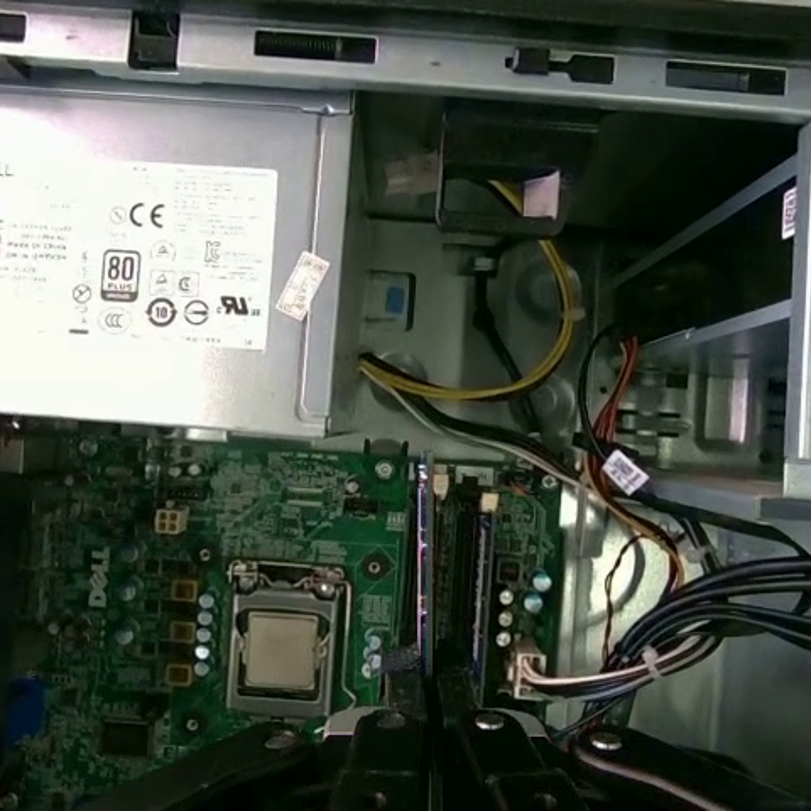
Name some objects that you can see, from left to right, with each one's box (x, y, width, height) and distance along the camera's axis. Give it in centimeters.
- green motherboard: [19, 434, 390, 377], 28.7 cm
- silver CPU processor: [226, 561, 125, 157], 28.9 cm
- yellow cable: [360, 181, 214, 219], 24.8 cm

